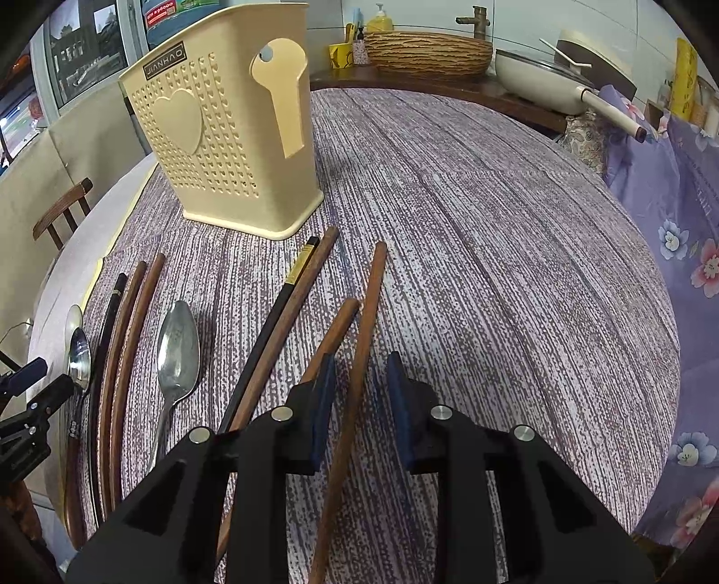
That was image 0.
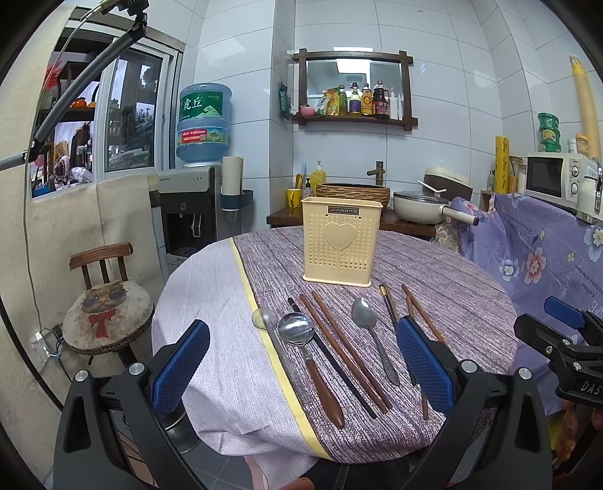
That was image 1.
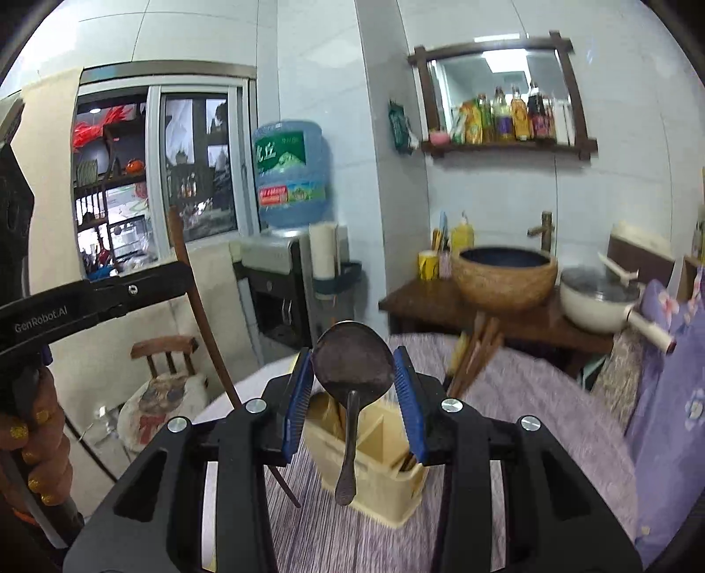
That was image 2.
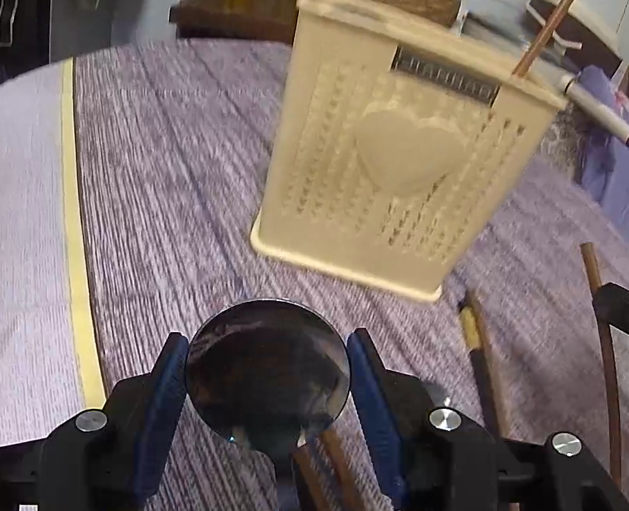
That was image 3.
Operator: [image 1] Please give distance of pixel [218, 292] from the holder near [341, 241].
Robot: about 0.24 m
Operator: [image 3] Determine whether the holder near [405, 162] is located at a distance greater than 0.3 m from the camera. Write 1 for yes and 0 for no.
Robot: 0
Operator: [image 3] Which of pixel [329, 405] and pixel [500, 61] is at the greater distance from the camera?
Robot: pixel [500, 61]
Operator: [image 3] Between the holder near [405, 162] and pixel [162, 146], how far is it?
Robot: about 0.21 m
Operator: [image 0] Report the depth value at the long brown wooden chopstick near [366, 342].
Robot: about 0.14 m
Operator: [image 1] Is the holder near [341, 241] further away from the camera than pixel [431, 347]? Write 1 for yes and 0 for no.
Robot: 1
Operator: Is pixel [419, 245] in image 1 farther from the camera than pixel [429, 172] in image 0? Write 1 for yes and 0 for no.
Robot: 1
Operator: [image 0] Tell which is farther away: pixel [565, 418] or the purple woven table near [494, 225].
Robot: the purple woven table near [494, 225]
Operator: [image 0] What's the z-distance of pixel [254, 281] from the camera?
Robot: about 0.17 m
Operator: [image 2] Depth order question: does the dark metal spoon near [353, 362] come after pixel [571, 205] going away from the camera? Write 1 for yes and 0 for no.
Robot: 0
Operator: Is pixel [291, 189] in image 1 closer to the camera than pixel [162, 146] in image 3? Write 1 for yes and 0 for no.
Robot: 0
